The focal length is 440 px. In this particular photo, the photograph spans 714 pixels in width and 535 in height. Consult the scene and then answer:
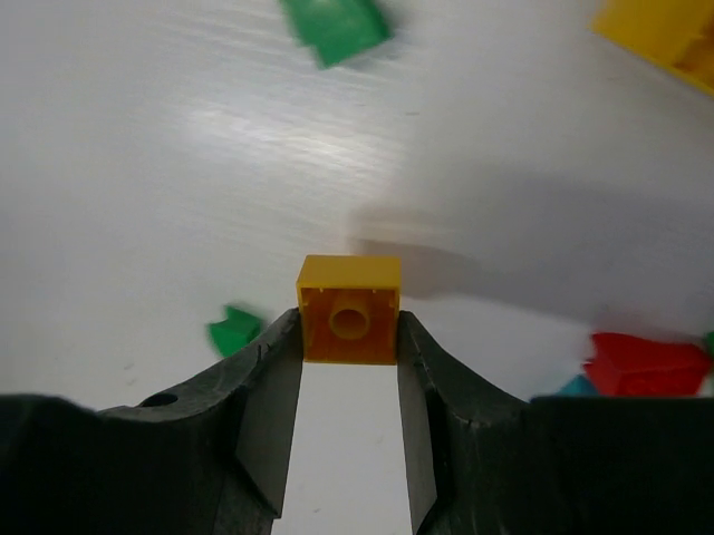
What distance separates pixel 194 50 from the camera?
0.473 ft

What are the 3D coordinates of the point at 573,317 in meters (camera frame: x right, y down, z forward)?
(0.073, 0.018, 0.153)

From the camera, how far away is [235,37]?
5.42 inches

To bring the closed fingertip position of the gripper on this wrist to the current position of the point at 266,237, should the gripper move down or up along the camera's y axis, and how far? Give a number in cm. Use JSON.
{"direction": "up", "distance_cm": 2.9}

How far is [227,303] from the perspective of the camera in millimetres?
201

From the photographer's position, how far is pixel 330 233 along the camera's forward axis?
0.165 meters

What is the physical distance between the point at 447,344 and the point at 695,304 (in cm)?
8.4

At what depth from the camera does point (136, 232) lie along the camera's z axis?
195 mm

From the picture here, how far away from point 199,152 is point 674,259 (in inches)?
6.51

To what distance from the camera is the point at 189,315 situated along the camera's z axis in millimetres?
213

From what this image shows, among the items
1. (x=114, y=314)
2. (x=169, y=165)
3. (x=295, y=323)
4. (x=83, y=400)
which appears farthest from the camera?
(x=83, y=400)

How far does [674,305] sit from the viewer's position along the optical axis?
14.1 centimetres

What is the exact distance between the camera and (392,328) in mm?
138

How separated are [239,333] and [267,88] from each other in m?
0.102

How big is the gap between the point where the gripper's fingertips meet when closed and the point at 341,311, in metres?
0.009

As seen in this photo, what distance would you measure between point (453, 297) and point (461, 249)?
2.1 centimetres

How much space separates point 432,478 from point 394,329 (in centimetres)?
7.4

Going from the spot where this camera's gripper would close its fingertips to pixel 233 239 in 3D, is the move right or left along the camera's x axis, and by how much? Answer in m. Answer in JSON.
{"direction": "left", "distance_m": 0.049}

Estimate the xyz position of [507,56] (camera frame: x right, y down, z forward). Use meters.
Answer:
(0.039, -0.057, 0.119)

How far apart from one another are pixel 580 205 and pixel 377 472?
6.83 inches

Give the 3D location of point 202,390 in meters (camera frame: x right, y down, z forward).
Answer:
(-0.030, 0.023, 0.080)

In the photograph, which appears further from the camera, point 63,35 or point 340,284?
point 63,35

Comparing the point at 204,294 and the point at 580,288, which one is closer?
the point at 580,288

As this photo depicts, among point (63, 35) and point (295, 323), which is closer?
point (295, 323)

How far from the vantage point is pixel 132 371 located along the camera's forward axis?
10.01 inches

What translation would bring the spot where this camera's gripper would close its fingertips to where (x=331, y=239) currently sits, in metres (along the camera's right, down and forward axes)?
(-0.007, -0.028, 0.017)

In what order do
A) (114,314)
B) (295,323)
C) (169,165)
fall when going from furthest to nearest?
(114,314)
(169,165)
(295,323)
